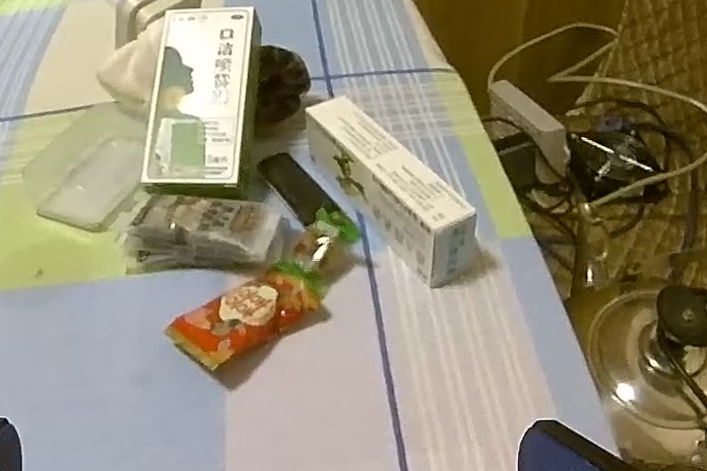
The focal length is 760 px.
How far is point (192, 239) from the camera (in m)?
0.389
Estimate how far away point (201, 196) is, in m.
0.425
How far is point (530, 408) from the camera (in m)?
0.319
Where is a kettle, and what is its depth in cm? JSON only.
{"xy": [676, 363], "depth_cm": 48.5}
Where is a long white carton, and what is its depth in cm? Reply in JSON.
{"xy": [427, 221], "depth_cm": 35.6}
